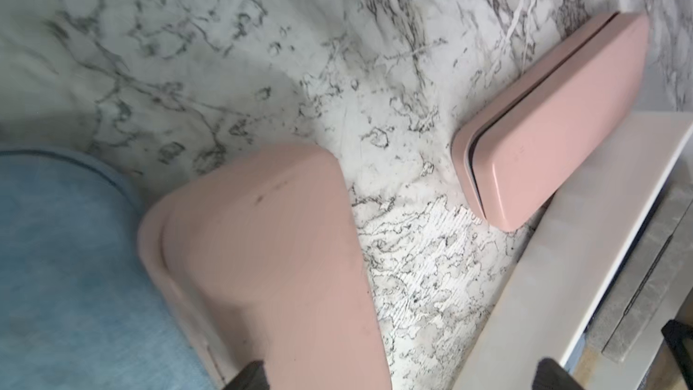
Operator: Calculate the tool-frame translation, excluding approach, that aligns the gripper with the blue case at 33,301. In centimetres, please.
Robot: left: 9.8 cm, then up: 2.6 cm
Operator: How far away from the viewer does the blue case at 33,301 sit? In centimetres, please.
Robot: about 8.5 cm
